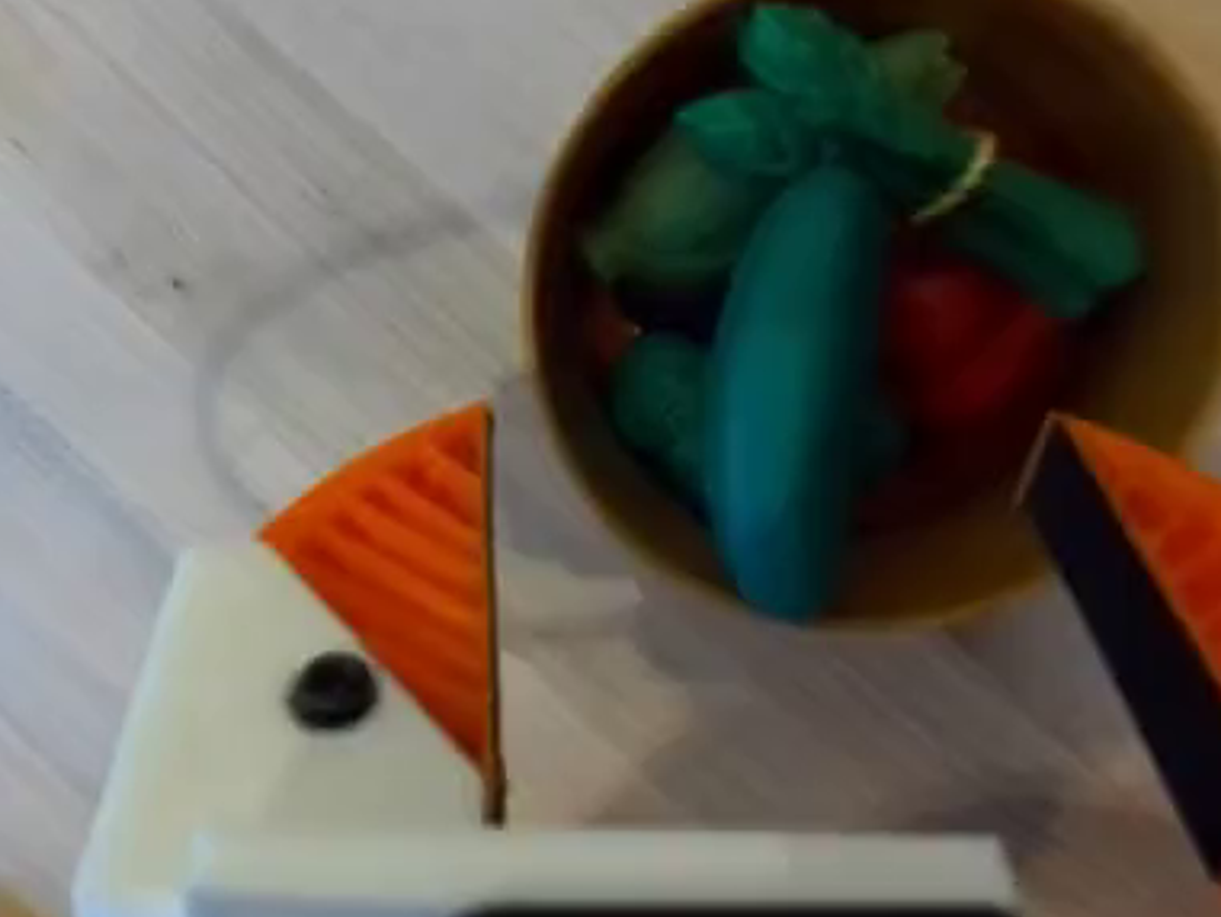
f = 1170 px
### How far should the jaws open to grab the dark green vegetable in m? Leave out the unit.
0.033

### I'd like the distance from the camera to the orange-yellow bucket. In m, please. Leave out the unit.
0.235

### Longest visible extent of the dark green vegetable in m? Leave out the unit.
0.087

